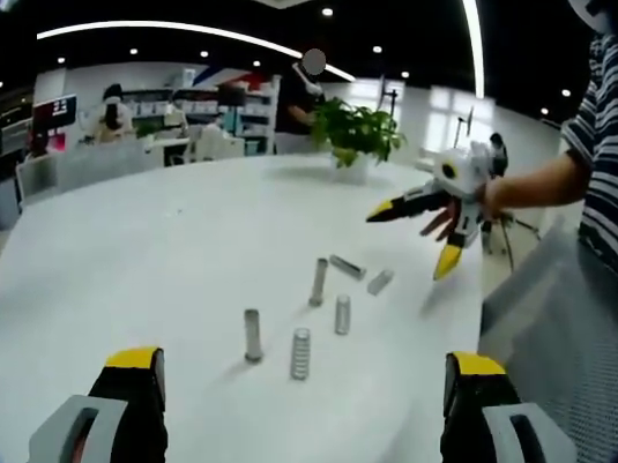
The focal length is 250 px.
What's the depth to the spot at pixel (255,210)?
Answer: 53.9 cm.
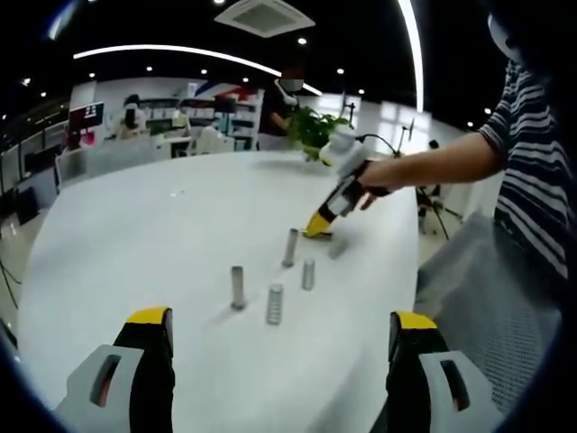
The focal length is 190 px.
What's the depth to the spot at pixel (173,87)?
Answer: 306.3 cm.
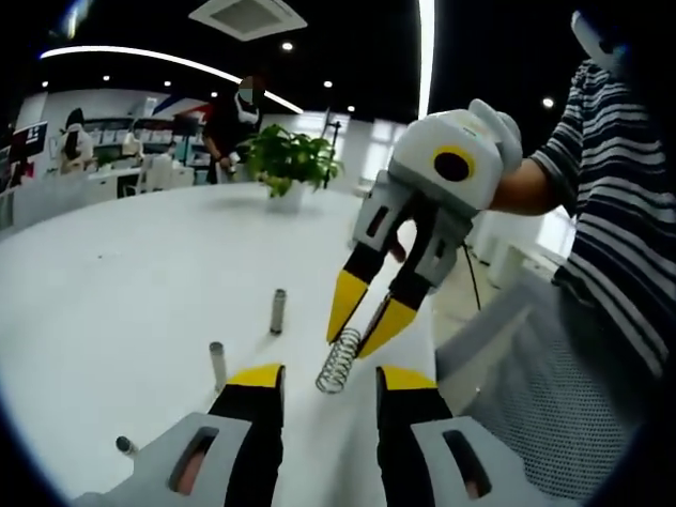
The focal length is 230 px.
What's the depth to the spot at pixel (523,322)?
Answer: 19.1 cm.
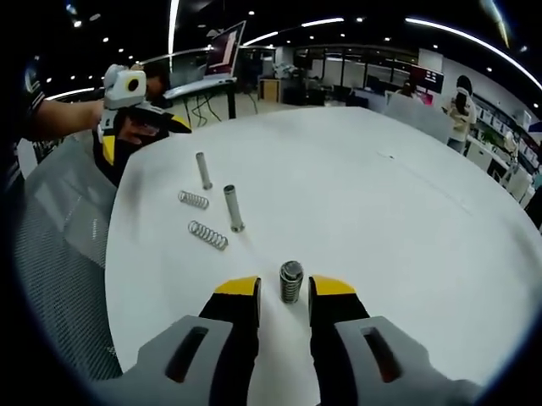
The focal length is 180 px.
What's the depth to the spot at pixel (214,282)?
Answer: 15.2 cm.
